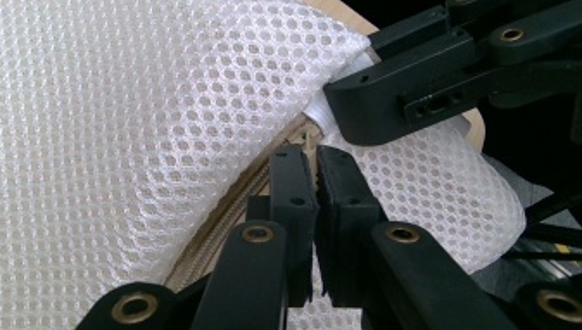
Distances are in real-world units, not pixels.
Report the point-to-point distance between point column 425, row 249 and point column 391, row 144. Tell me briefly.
Straight line: 8.0 centimetres.
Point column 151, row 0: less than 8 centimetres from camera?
no
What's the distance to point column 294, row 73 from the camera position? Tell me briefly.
Estimated at 12.0 centimetres.
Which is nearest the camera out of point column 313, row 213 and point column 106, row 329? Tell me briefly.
That's point column 106, row 329.
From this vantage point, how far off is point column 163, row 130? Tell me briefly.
Estimated at 12.0 centimetres.
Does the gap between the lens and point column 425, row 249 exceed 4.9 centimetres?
yes
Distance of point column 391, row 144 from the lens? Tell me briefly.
Roughly 14.1 centimetres from the viewpoint.
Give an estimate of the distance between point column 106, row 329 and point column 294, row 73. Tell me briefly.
9.0 centimetres
